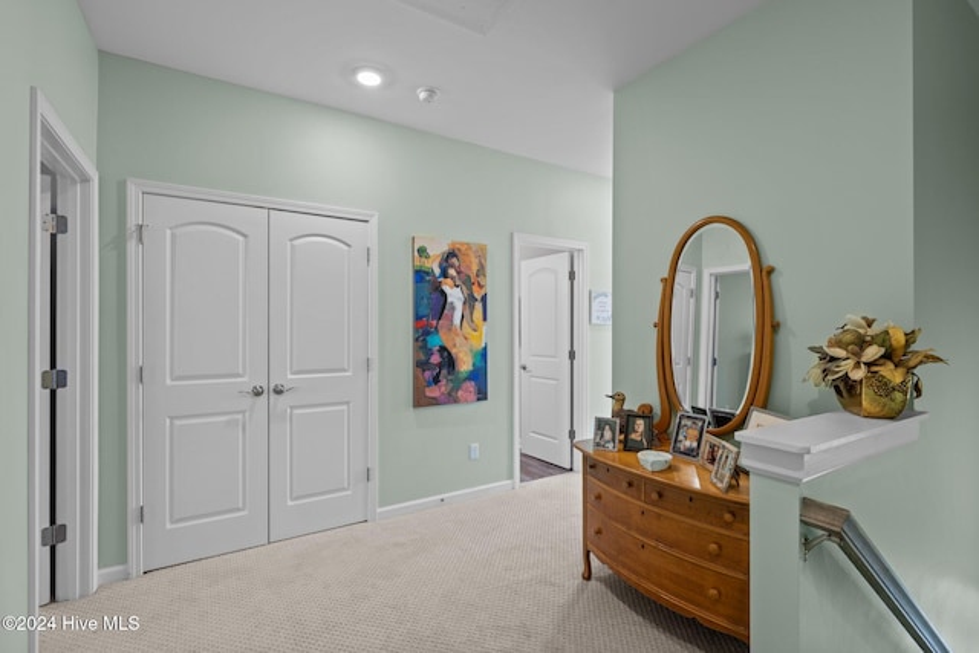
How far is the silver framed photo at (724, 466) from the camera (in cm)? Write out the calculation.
Endpoints: (732, 444), (721, 491)
Real span ~ 18.5 cm
Span in the image = sqrt((732 - 721)**2 + (491 - 444)**2) = 48 px
Focal length ~ 480 px
Distance from the camera = focal length * real span / span in the image = 480 * 18.5 / 48 = 185.0 cm
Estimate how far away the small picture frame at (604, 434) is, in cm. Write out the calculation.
Endpoints: (605, 417), (605, 450)
Real span ~ 17.2 cm
Span in the image = 450 - 417 = 33 px
Distance from the camera = focal length * real span / span in the image = 480 * 17.2 / 33 = 250.2 cm
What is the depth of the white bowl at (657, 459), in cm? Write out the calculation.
Endpoints: (637, 458), (672, 458)
Real span ~ 15.5 cm
Span in the image = 672 - 637 = 35 px
Distance from the camera = focal length * real span / span in the image = 480 * 15.5 / 35 = 212.6 cm
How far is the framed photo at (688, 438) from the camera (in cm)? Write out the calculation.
Endpoints: (693, 413), (684, 456)
Real span ~ 21.0 cm
Span in the image = sqrt((693 - 684)**2 + (456 - 413)**2) = 44 px
Distance from the camera = focal length * real span / span in the image = 480 * 21.0 / 44 = 229.1 cm
